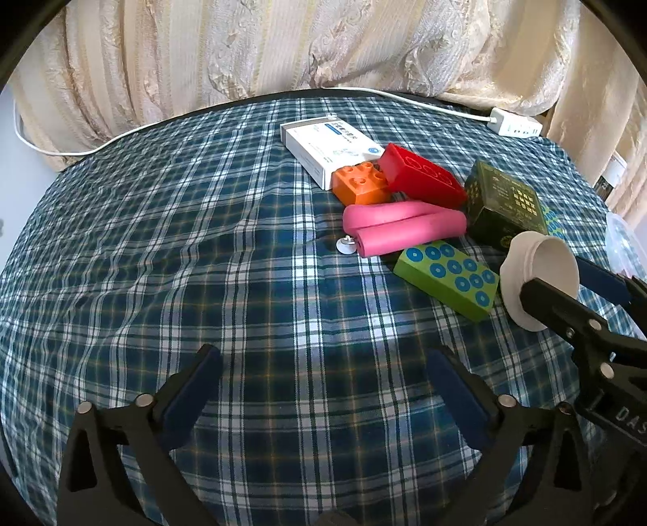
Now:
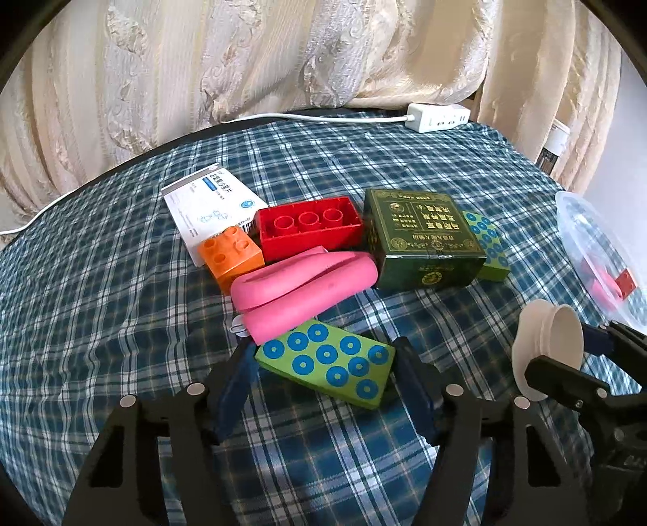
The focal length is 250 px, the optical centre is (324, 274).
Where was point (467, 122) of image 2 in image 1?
[539, 136]
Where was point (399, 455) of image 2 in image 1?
[489, 369]
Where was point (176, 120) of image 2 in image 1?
[278, 76]
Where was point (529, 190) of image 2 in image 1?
[585, 206]
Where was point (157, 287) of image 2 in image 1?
[280, 198]
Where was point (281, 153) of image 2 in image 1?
[385, 123]
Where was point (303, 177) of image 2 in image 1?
[409, 145]
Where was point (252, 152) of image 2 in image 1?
[359, 116]
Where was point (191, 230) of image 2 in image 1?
[325, 158]
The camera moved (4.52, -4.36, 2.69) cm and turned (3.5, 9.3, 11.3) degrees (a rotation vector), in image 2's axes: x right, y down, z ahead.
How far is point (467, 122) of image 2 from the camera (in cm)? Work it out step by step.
Match in image 1: (539, 136)
Lens distortion: too large to triangulate
Depth ≈ 38.4 cm
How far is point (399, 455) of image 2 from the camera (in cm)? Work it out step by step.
Match in image 1: (489, 369)
Lens distortion: too large to triangulate
Depth ≈ 9.1 cm
